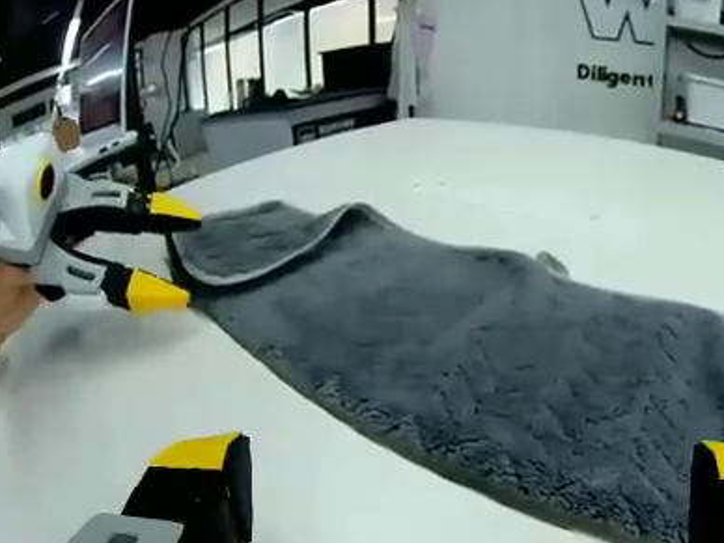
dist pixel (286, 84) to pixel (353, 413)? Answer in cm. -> 498.1 centimeters
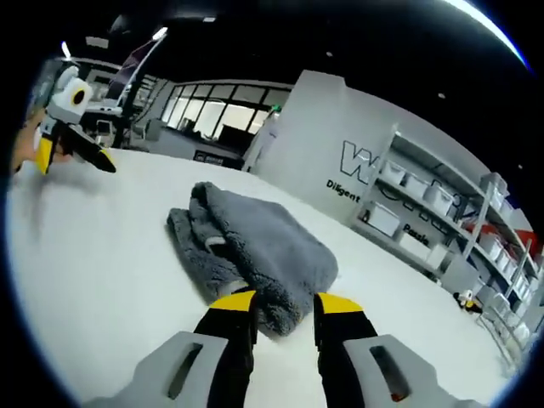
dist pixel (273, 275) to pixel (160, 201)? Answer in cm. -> 24.7 centimeters
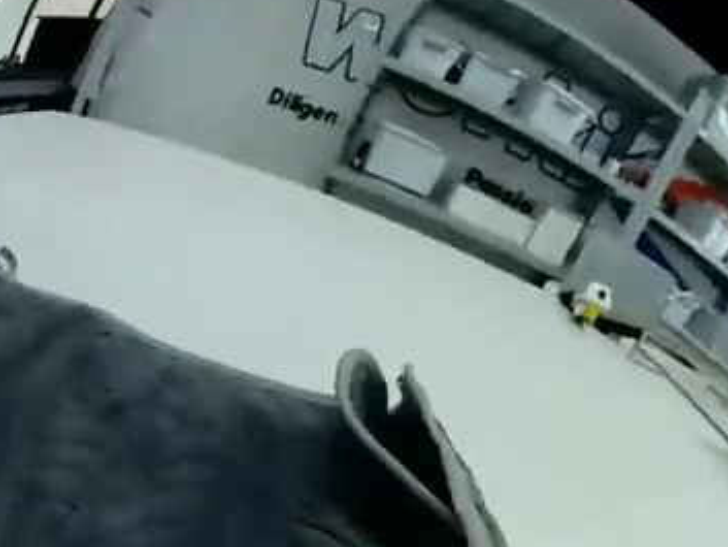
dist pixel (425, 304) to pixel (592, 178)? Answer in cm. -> 243.1 centimeters
